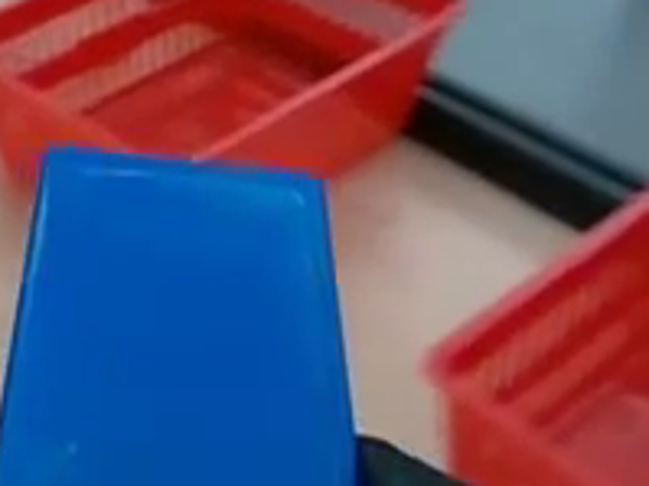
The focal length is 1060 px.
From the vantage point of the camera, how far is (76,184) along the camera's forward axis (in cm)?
11.0

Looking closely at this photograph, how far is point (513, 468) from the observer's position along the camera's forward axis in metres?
0.254

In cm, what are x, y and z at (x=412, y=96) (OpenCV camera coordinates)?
(2.9, -5.2, 39.8)

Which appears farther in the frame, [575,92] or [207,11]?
[575,92]

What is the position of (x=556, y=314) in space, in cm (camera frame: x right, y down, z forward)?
(5.5, 1.8, 28.6)

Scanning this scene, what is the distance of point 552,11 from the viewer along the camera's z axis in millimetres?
2340

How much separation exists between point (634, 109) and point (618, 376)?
6.042 ft

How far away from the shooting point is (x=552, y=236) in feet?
1.255

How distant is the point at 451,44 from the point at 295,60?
5.931 feet

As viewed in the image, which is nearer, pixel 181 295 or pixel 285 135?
pixel 181 295

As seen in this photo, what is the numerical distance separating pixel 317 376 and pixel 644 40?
2309 mm

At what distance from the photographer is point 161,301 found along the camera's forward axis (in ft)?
0.332

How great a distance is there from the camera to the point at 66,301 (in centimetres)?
9.8

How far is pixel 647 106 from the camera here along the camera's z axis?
2106 mm

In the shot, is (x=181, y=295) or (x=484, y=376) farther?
(x=484, y=376)

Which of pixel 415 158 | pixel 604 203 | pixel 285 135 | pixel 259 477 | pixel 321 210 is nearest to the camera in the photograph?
pixel 259 477

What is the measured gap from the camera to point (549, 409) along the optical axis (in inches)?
12.13

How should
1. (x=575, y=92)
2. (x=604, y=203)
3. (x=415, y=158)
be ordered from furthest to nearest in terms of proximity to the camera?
(x=575, y=92) → (x=415, y=158) → (x=604, y=203)

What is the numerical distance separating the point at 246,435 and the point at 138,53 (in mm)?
336

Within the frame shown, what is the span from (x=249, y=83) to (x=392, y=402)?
0.166m

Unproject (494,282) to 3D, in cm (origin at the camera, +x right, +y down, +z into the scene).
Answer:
(5.1, 1.3, 36.1)

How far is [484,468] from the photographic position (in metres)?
0.263

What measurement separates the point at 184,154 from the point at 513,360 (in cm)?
15.8
